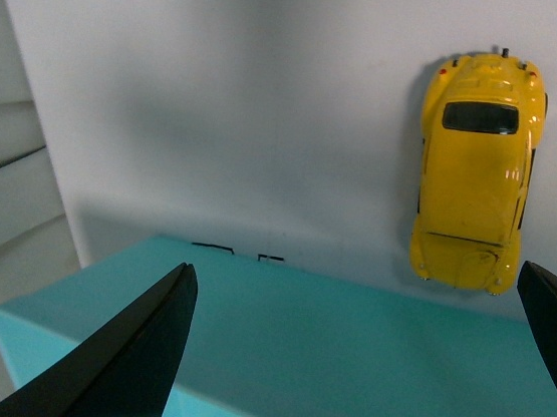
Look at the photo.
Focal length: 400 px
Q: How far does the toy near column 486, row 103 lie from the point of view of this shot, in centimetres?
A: 14.3
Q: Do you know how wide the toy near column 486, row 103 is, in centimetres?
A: 3.9
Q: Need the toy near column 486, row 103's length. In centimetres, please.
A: 9.6
